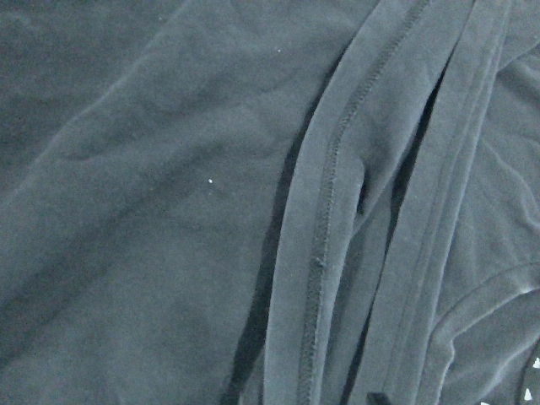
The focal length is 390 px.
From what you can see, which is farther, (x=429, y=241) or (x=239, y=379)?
(x=429, y=241)

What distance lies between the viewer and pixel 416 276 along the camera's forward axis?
0.209 metres

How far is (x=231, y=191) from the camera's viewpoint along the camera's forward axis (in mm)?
185

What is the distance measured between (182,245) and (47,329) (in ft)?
0.210

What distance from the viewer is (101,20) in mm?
173

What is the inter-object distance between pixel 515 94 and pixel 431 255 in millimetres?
114

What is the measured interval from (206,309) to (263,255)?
0.036 metres

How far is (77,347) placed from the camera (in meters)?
0.164

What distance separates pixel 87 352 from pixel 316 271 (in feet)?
0.350

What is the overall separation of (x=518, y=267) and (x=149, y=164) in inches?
8.49

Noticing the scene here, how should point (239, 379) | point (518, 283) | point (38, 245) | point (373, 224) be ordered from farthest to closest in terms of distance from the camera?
point (518, 283), point (373, 224), point (239, 379), point (38, 245)

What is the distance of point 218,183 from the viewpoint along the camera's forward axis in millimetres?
183

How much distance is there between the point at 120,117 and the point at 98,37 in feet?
0.125

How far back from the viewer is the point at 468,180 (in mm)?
221

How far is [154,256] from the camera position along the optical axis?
0.174m

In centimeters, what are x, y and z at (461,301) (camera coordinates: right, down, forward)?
(10.6, 5.6, 21.7)

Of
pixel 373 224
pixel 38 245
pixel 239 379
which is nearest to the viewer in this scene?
pixel 38 245

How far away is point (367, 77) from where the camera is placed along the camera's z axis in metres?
0.207

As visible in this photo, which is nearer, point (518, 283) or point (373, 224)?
point (373, 224)

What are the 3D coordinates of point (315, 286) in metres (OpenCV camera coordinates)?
(0.021, 0.041, 0.186)

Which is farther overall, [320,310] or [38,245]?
[320,310]

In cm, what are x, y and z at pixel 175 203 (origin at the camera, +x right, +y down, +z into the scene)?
(-4.3, 0.1, 17.7)

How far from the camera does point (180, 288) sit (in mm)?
177
